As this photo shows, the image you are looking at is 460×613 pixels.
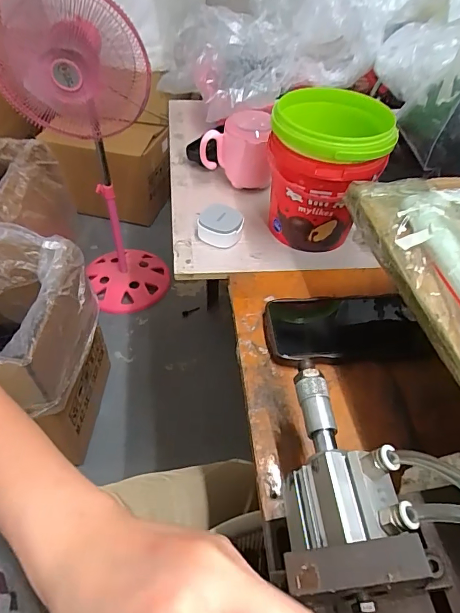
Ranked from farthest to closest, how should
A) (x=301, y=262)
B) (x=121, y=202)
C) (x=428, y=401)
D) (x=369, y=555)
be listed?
(x=121, y=202) → (x=301, y=262) → (x=428, y=401) → (x=369, y=555)

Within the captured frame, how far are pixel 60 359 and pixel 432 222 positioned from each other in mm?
708

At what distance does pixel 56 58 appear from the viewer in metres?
0.866

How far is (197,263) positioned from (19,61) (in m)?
0.705

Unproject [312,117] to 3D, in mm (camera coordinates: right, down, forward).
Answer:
(99, -229, 506)

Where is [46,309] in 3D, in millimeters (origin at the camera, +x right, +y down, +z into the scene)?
(-337, 6, 768)

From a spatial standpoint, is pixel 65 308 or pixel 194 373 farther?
pixel 194 373

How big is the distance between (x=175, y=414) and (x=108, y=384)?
22.2 centimetres

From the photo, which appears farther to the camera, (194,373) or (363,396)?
(194,373)

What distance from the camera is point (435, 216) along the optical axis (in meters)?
0.334

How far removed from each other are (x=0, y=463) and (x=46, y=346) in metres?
0.568

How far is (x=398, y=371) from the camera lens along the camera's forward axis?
40.4 cm

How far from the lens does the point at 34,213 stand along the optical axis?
3.783 ft

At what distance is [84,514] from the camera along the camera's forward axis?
208 mm

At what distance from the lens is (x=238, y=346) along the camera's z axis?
0.423 metres

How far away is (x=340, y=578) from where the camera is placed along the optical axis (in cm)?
21.0

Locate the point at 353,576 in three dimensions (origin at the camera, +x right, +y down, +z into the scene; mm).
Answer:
(62, 135, 209)

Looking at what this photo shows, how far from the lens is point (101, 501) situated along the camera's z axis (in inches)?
8.56

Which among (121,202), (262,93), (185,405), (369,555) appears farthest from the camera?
(121,202)

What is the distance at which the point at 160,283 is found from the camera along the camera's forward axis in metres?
1.442

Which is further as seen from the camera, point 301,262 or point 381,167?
point 301,262

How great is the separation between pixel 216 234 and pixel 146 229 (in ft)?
4.144

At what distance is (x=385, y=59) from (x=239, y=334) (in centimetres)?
51.2
